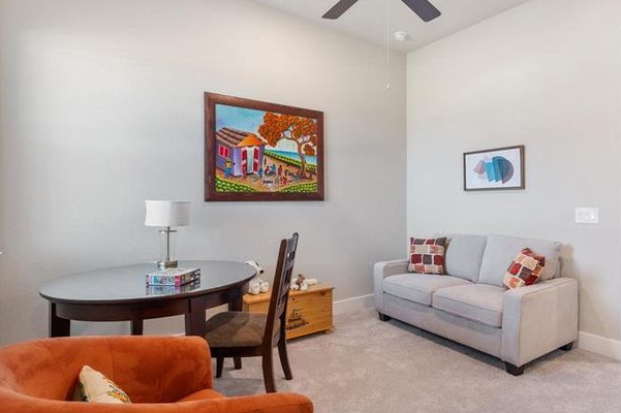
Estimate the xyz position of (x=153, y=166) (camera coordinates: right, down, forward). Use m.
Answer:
(-1.24, -0.33, 3.32)

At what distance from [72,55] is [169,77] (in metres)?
0.65

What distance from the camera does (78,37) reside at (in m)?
3.05

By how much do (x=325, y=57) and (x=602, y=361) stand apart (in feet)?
12.5

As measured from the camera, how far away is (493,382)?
2493 mm

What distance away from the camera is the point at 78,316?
209 centimetres

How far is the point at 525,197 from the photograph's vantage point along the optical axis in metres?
3.42

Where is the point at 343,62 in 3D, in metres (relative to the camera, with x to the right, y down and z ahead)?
(0.40, -1.63, 4.29)

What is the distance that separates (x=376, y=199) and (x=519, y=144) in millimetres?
1693

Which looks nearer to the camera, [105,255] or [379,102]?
[105,255]

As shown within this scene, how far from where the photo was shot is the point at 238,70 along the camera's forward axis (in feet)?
12.1

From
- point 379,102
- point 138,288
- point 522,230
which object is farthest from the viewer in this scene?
point 379,102

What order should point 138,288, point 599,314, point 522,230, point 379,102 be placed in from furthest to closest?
1. point 379,102
2. point 522,230
3. point 599,314
4. point 138,288

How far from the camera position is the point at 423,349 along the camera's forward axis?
312cm

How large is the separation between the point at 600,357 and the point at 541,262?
874mm

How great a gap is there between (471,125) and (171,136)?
2.96 metres

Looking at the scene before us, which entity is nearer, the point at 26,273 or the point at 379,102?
the point at 26,273

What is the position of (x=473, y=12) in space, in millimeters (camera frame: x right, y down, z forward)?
(1661, -1960, 3647)

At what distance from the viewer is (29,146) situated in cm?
293

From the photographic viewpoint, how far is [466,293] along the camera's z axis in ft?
9.79

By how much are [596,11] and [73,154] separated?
166 inches

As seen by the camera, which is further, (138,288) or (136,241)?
(136,241)

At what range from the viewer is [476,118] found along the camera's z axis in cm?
389
